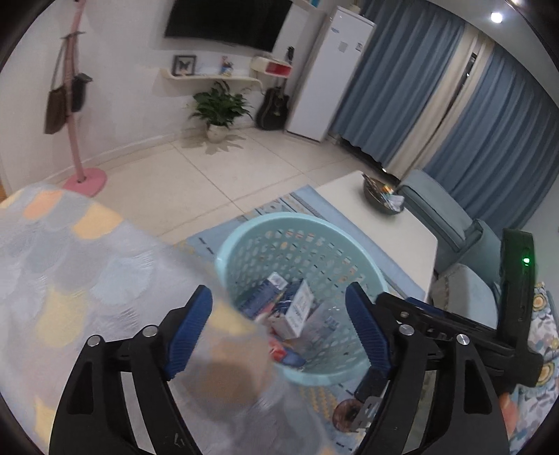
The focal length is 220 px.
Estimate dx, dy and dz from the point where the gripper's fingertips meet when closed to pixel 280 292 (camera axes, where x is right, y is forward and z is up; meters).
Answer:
(0.001, 0.263, -0.079)

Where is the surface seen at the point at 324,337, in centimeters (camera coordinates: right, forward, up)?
(8.5, 37.4, -20.4)

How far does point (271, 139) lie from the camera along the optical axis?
83.26 inches

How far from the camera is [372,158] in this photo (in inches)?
97.12

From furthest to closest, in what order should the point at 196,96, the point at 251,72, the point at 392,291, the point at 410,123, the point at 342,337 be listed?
1. the point at 410,123
2. the point at 251,72
3. the point at 196,96
4. the point at 392,291
5. the point at 342,337

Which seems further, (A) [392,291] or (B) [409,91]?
(B) [409,91]

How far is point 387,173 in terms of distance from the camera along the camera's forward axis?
7.744ft

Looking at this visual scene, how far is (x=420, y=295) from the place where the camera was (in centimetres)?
69.8

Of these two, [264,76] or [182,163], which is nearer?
[182,163]

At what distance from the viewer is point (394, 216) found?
3.347 ft

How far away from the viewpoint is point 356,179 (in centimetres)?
114.9

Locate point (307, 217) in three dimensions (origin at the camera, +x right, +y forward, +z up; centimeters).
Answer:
(4.6, 35.9, 2.3)

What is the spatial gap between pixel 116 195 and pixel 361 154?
8.770ft

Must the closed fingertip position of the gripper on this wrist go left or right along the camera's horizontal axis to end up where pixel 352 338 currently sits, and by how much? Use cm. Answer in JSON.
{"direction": "right", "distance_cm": 12.3}

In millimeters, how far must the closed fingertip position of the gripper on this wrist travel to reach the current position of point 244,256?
215

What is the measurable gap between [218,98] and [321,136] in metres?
1.356

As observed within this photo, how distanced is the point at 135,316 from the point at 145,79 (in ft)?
5.428

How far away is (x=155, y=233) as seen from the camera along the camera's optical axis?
97.3 centimetres

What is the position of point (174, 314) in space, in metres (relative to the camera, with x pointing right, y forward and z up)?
(-0.046, 0.081, -0.036)

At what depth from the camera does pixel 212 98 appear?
142.5 centimetres

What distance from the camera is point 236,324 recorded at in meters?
0.133

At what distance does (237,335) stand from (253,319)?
0.259 metres

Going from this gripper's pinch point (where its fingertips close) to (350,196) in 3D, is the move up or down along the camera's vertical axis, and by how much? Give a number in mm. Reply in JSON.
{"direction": "up", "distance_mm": 202}

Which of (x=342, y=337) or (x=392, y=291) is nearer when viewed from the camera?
(x=342, y=337)

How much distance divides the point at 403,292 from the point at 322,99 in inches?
85.20

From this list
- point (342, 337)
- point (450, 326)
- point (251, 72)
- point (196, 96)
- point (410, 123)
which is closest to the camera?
point (450, 326)

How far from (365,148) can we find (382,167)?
31.7 cm
